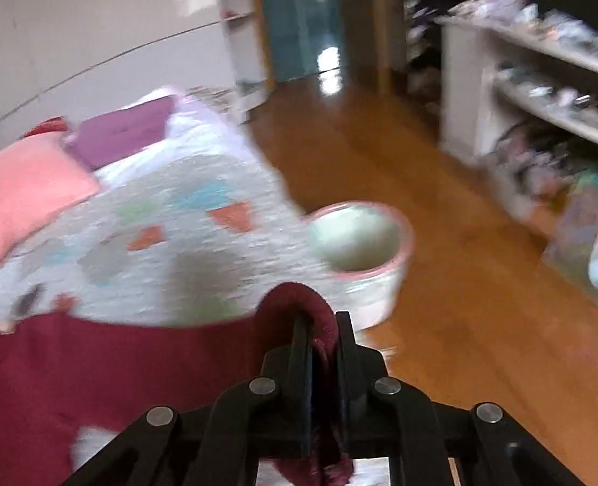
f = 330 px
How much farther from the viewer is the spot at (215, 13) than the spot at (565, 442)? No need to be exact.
Roughly 1.2 meters.
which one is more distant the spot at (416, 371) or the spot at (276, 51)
The spot at (276, 51).
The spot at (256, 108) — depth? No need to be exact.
Roughly 2.5 meters.
